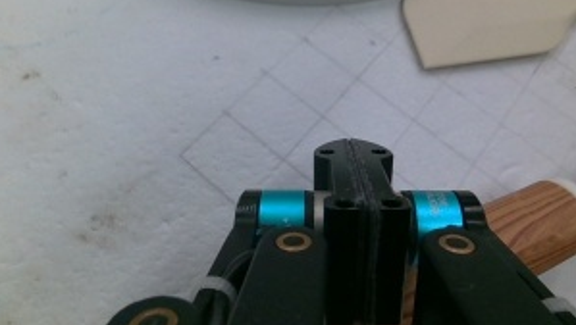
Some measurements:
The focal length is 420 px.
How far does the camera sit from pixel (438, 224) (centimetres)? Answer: 7.2 cm.
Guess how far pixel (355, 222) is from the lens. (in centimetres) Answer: 7.1 cm.
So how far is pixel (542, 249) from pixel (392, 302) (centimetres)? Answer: 4.9 cm.
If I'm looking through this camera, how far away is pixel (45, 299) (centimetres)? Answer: 10.8 cm.
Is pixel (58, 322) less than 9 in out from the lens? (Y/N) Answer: Y.
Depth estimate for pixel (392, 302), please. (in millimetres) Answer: 72 mm.
